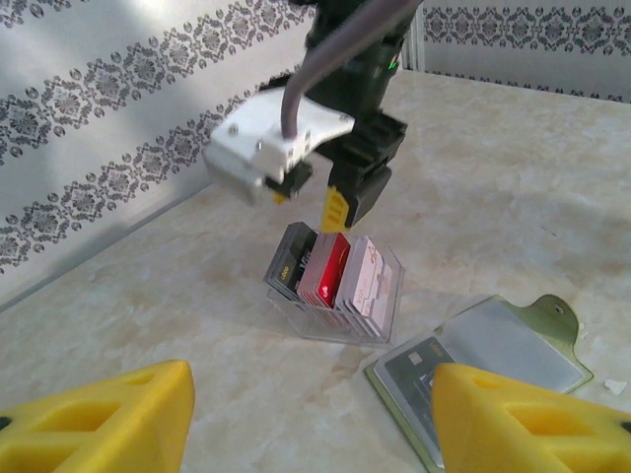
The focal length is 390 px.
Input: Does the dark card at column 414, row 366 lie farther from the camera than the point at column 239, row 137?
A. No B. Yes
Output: B
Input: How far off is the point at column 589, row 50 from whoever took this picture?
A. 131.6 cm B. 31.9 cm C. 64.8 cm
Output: C
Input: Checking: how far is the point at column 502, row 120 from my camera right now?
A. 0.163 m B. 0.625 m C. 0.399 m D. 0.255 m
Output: B
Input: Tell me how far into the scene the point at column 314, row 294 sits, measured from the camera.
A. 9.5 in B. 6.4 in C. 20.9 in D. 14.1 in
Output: D
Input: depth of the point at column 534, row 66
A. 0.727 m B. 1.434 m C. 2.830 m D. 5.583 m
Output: A
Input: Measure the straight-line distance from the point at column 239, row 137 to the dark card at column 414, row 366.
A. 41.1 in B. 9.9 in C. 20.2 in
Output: B
